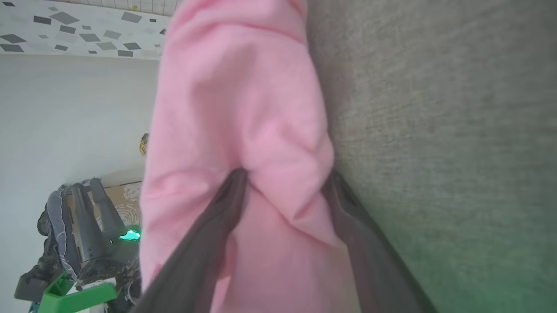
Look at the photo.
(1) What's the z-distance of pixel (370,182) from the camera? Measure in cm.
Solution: roughly 8.5 cm
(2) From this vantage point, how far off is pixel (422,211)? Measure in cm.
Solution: roughly 7.0 cm
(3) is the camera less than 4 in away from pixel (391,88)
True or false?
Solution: true
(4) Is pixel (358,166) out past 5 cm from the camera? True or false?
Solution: true
